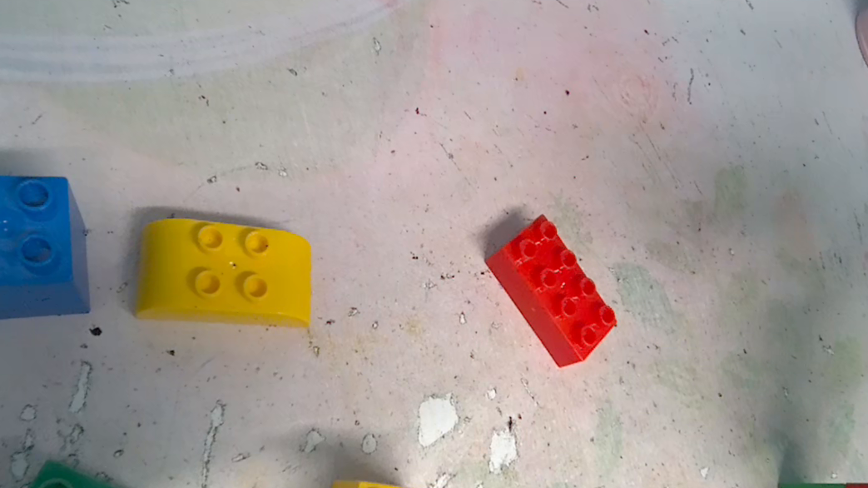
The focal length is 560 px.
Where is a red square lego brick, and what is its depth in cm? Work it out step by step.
Pixel: (538, 272)
Edge pixels: (515, 237), (593, 349)
Size in pixels = √((593 − 515)² + (349 − 237)²) = 136 px
True size ≈ 6.2 cm
Depth = focal length × true size ÷ size in pixels = 560 × 6.2 ÷ 136 = 25.5 cm
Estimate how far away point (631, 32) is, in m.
0.372
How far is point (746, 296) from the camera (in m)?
0.357
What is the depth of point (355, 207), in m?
0.255
